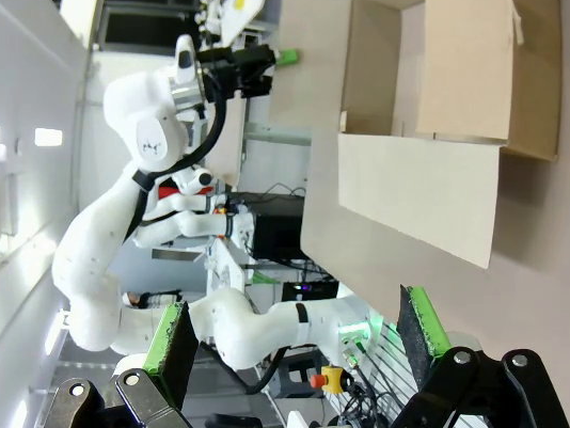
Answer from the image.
<question>Is the camera more than 7.2 m away from the spot at column 18, row 336?</question>
<answer>Nope</answer>
<question>From the camera's point of view, is the spot at column 19, row 73 or the spot at column 236, row 258 farther away? Answer in a sentence.</question>
<answer>That's the spot at column 19, row 73.</answer>
<question>Which of the spot at column 299, row 163 and the spot at column 537, row 270 is at the front, depth-wise? Tell me briefly.</question>
<answer>The spot at column 537, row 270, it seems.</answer>
<question>Given 1 m, is the spot at column 37, row 396 nearer the camera than that?</question>
<answer>Nope</answer>
<question>What's the camera's distance to the spot at column 251, row 242? Answer in a sentence.</question>
<answer>I'd say 1.99 m.</answer>
